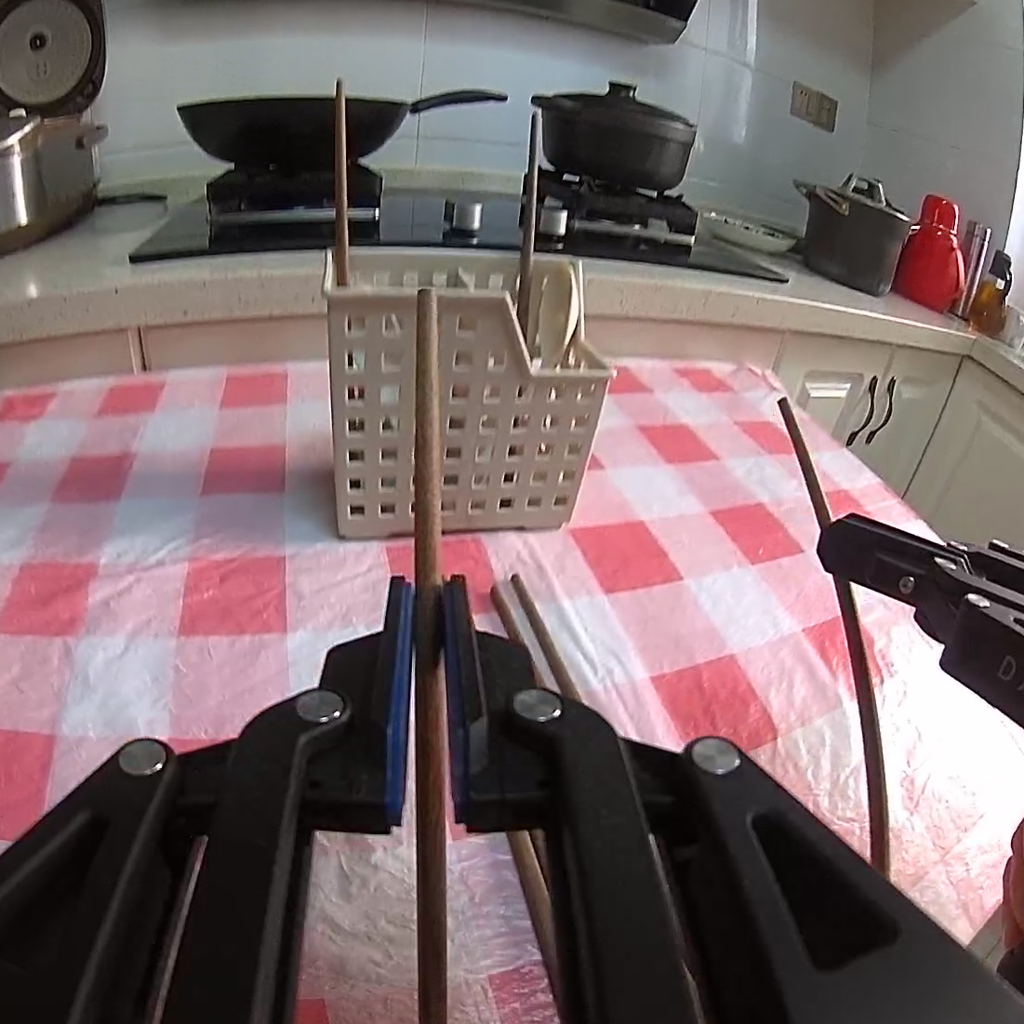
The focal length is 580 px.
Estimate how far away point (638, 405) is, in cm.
49.3
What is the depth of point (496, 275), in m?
0.33
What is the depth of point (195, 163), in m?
0.88
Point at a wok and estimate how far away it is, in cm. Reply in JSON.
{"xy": [257, 134], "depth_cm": 56.6}
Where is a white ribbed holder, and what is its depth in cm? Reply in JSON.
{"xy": [521, 424], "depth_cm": 29.9}
